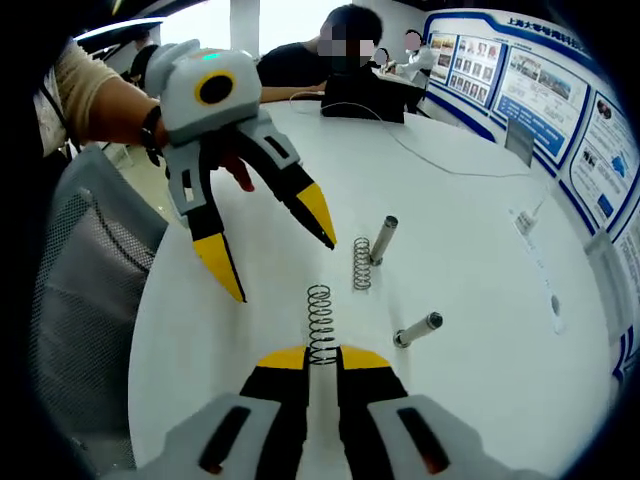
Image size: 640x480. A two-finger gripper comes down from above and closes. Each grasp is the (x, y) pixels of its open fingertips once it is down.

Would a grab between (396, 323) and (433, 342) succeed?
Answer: Yes

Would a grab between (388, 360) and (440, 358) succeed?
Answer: No

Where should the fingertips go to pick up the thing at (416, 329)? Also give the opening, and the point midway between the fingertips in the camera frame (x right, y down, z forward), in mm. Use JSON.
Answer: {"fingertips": [[405, 313], [424, 351]], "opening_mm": 34, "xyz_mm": [69, 64, 140]}

